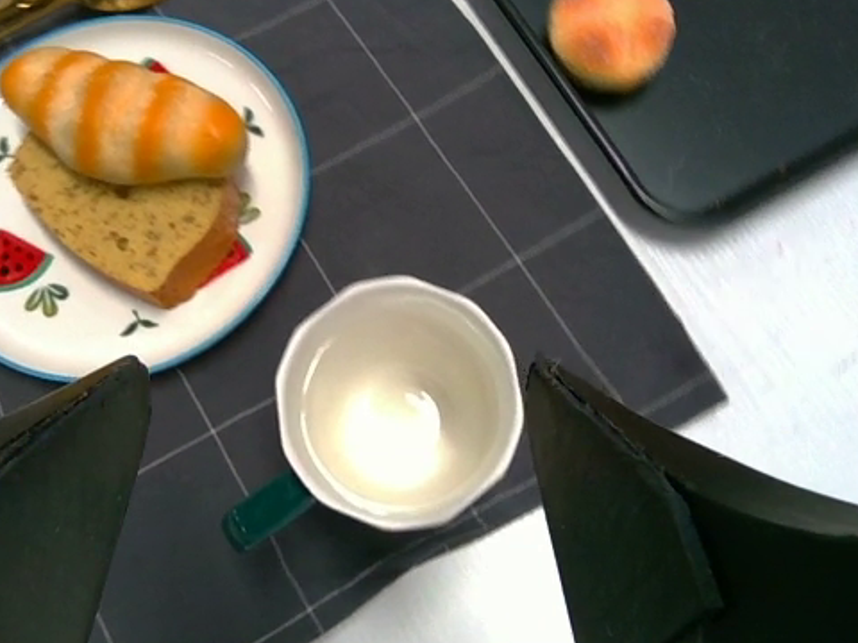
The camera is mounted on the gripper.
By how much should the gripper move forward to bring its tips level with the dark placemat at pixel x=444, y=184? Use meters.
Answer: 0.201 m
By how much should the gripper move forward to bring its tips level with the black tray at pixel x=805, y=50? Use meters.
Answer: 0.268 m
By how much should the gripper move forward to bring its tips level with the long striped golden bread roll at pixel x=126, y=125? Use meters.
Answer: 0.181 m
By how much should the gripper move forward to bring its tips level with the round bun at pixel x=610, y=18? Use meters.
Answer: 0.254 m
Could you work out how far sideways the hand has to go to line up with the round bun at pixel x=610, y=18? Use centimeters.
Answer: 12.9 cm right
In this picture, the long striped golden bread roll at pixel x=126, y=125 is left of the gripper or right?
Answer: left
